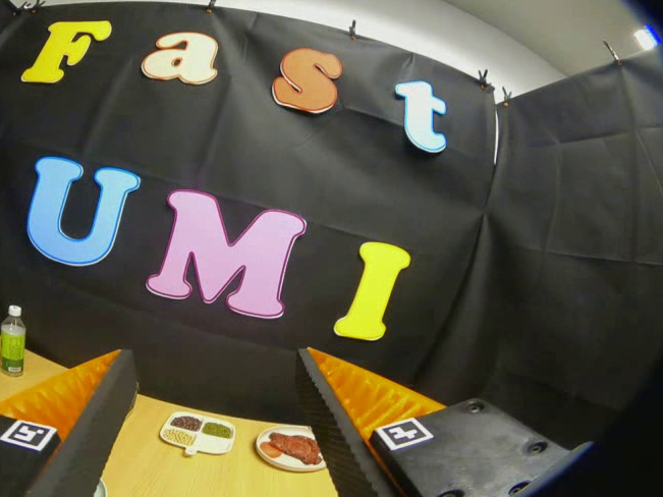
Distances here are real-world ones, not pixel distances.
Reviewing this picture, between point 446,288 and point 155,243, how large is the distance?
825 mm

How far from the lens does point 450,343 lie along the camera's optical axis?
3.137 feet

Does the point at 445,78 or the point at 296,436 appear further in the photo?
the point at 445,78

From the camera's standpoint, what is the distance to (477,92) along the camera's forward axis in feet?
3.538

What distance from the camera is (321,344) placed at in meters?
0.839

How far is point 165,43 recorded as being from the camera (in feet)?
2.438

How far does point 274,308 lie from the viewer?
79.9 centimetres

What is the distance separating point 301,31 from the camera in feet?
2.882

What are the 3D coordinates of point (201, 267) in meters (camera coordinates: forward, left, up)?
(0.750, 0.306, -0.055)

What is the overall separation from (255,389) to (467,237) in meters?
0.785

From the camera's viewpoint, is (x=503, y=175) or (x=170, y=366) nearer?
(x=170, y=366)

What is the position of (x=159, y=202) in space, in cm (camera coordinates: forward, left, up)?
(73.1, 41.7, 12.9)

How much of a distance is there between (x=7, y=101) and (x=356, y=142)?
1.151 m

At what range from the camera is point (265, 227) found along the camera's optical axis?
0.795 m

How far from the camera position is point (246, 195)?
2.611 ft

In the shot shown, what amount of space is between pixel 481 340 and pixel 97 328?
1.124 metres
